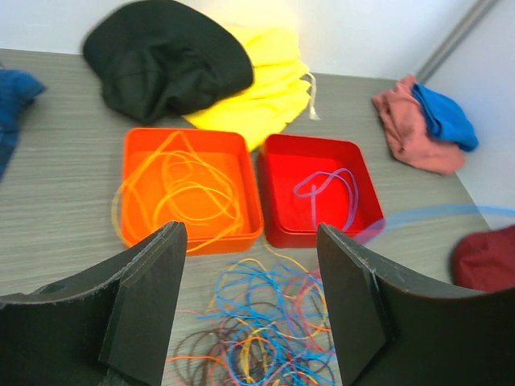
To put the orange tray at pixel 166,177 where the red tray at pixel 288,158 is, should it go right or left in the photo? Right
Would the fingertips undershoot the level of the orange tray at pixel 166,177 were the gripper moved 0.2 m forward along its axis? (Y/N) Y
